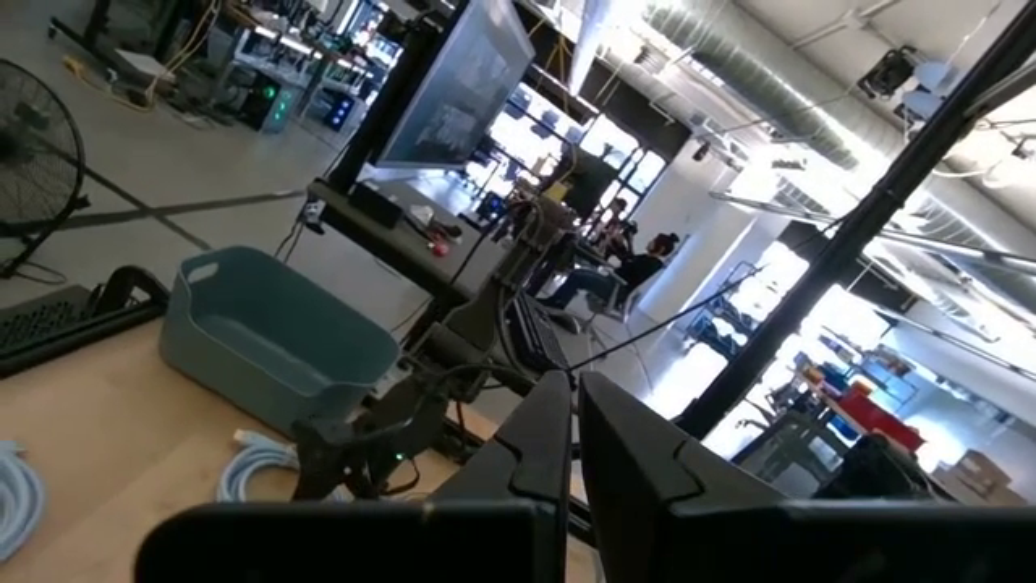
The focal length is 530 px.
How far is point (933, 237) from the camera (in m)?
4.092
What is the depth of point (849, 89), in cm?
385.6
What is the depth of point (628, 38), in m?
5.124
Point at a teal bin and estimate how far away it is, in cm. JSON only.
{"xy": [264, 337], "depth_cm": 75.7}
